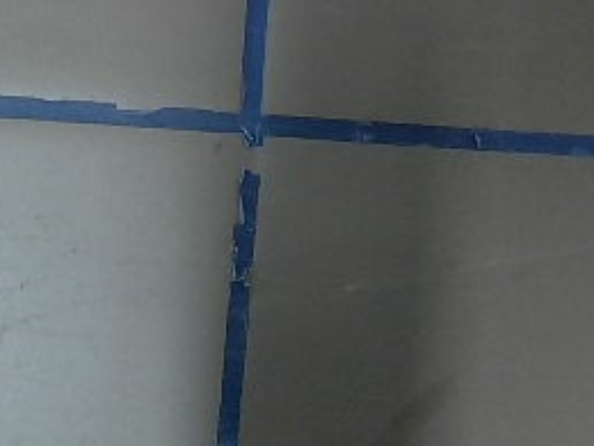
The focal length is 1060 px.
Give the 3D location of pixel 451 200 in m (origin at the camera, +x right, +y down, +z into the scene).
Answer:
(0.071, -0.011, 0.510)

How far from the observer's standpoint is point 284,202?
50.0cm

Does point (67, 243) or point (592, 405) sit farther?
point (592, 405)

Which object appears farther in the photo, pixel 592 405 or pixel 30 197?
pixel 592 405

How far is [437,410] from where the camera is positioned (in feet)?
1.73

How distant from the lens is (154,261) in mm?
497

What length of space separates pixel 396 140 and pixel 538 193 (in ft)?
0.23

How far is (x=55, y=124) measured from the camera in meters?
0.48

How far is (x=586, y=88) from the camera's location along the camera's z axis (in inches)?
20.02

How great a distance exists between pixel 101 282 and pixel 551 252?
0.698ft

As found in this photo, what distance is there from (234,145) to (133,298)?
8.7 cm

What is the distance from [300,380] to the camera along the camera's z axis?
51.6 cm

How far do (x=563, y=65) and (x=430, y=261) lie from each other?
0.11 metres

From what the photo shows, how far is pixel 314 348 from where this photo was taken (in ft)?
1.69

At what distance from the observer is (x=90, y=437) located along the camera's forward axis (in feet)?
1.67

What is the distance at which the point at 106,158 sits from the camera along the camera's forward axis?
0.49 m

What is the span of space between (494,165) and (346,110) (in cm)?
7.4

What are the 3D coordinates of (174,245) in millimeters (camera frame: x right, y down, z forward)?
(-58, 11, 497)

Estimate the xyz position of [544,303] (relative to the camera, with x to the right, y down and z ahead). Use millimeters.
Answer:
(116, 37, 524)

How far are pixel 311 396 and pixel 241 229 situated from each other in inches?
3.47

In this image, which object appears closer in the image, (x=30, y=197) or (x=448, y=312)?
(x=30, y=197)
